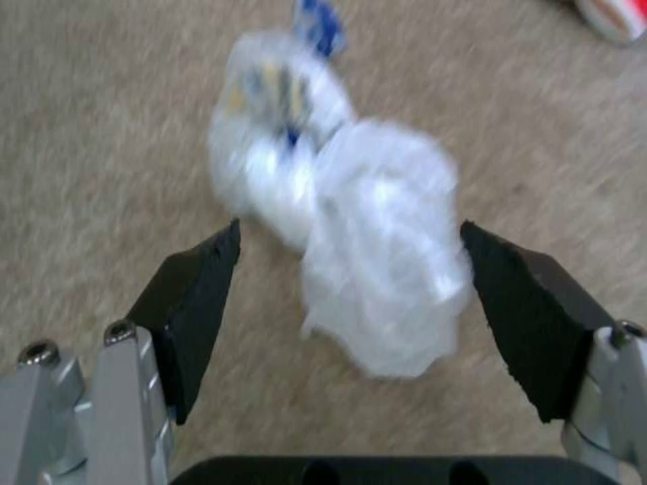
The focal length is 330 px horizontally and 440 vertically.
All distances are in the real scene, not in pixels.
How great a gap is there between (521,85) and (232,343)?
0.218 meters

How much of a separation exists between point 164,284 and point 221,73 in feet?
0.576

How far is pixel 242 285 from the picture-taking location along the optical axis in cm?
15.7

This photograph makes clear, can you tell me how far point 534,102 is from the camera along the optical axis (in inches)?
8.26

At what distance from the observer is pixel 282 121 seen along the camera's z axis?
0.473 feet

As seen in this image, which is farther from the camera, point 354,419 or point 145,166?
point 145,166

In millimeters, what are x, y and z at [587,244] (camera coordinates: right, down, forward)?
(130, 3, 161)

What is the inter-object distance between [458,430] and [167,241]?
15.2 cm

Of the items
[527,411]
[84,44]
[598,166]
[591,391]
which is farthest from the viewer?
[84,44]

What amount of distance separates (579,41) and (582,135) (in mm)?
82

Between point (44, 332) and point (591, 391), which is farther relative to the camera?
point (44, 332)

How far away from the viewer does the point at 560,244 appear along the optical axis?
16.1 cm

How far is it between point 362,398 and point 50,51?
29.8 cm

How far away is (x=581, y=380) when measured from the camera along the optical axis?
7.9 centimetres

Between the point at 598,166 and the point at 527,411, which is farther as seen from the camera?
the point at 598,166

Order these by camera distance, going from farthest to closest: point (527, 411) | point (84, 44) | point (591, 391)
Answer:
point (84, 44) → point (527, 411) → point (591, 391)

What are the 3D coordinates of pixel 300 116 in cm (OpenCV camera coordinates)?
(-1.1, -4.0, 14.4)

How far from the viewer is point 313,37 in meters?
0.193

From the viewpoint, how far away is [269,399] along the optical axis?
133mm

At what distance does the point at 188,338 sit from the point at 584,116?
0.243m

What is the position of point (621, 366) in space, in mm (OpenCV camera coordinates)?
(63, 21, 69)

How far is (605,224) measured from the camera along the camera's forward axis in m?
0.166

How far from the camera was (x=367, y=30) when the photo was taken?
25.2 centimetres
